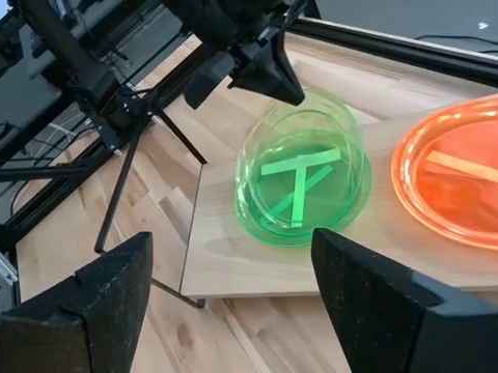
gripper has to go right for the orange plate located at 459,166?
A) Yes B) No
A) Yes
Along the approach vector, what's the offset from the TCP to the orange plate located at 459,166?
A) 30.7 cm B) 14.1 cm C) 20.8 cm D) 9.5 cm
C) 20.8 cm
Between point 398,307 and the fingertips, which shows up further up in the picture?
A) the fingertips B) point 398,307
A) the fingertips
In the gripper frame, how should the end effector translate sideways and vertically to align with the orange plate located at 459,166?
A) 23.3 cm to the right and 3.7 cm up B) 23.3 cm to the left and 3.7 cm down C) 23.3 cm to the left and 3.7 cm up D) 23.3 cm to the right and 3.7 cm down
D) 23.3 cm to the right and 3.7 cm down
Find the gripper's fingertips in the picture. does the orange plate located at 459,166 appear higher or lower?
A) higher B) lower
A) higher
